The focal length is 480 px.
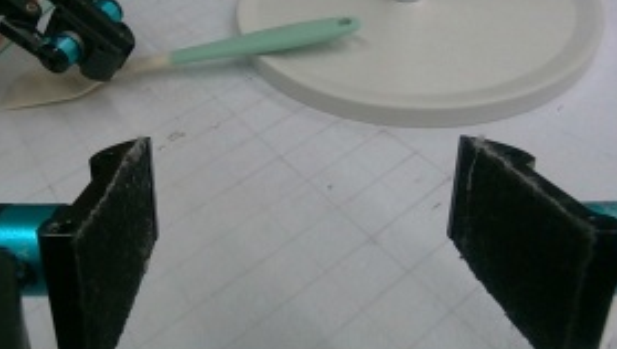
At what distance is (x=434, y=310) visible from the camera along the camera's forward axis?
0.574ft

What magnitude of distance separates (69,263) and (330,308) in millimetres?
122

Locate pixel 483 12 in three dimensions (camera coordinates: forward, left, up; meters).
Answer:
(0.275, -0.096, 0.091)

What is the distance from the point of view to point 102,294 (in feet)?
0.246

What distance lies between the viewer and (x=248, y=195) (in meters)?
0.210

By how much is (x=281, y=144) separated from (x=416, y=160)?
0.062 m

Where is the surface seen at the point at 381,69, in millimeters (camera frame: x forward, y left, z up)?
(246, -36, 53)

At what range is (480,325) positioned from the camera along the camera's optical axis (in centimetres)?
17.1

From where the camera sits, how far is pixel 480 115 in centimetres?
23.0

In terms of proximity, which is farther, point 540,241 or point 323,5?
point 323,5

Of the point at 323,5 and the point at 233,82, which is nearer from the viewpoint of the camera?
the point at 233,82

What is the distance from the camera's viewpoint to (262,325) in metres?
0.172

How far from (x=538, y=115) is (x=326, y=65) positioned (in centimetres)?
10.3

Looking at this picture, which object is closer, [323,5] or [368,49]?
[368,49]

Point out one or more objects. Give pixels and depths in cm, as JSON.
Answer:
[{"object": "spatula", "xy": [251, 43], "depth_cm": 25.8}]

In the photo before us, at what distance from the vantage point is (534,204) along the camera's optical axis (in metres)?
0.083

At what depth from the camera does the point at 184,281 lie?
18.3 cm

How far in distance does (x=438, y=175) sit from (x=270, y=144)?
0.077m
